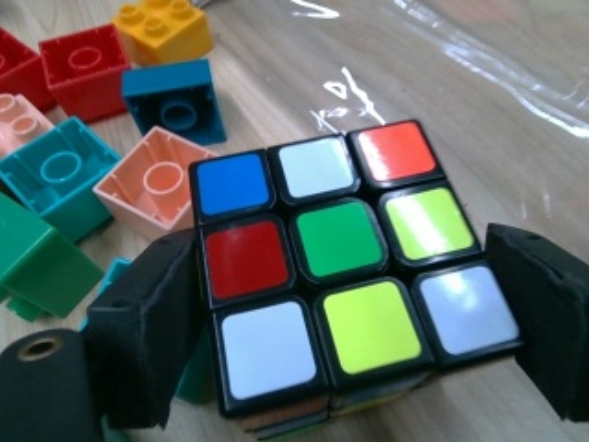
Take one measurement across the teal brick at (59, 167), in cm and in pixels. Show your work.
True size ≈ 3.7 cm
Edges: (32, 140), (110, 219)
Size in the image = √((110 − 32)² + (219 − 140)²) = 111 px
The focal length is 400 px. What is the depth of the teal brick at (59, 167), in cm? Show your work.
Distance = focal length × true size / size in the image = 400 × 3.7 / 111 = 13.3 cm
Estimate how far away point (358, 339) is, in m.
0.070
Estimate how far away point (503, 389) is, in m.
0.120
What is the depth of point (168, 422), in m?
0.115
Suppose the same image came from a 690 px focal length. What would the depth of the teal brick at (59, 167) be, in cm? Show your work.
Distance = focal length × true size / size in the image = 690 × 3.7 / 111 = 23.0 cm
